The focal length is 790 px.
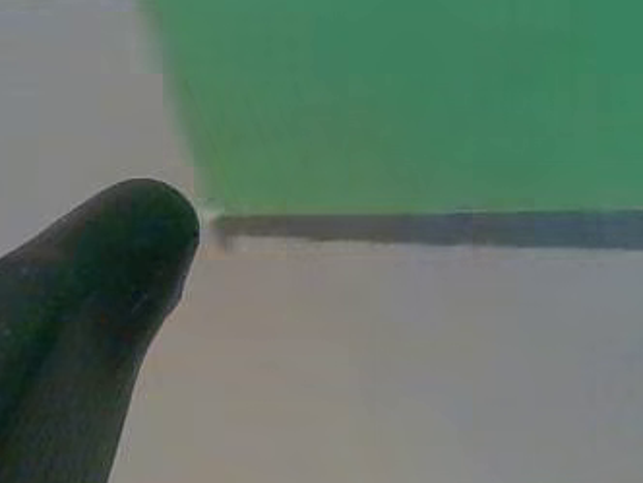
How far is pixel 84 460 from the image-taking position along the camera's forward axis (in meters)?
0.077

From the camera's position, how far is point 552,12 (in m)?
0.182

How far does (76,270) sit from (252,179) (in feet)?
0.504

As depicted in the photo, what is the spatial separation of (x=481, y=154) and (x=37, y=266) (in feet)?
0.527

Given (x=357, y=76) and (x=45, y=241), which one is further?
(x=357, y=76)

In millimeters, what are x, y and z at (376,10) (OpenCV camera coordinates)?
(13, -55, 185)

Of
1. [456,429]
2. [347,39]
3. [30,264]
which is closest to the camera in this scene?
[30,264]

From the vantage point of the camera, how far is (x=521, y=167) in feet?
0.723

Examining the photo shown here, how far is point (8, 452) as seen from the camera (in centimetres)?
6.4

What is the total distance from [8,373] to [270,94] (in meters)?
0.149

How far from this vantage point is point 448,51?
0.192m

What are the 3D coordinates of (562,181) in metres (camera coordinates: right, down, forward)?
(0.069, -0.017, 0.224)

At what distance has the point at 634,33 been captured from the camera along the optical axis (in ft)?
0.606

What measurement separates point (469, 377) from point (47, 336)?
0.866ft

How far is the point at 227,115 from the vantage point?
0.695 ft

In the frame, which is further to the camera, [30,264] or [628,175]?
[628,175]

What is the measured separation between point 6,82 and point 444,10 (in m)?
0.119

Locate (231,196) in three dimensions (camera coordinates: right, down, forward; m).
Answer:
(-0.026, -0.014, 0.235)

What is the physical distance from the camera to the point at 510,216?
0.787 feet

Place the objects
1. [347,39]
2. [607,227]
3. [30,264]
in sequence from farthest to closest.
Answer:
1. [607,227]
2. [347,39]
3. [30,264]

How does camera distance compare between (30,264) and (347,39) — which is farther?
(347,39)

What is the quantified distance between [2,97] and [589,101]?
6.22 inches

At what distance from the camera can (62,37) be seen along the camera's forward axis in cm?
20.0
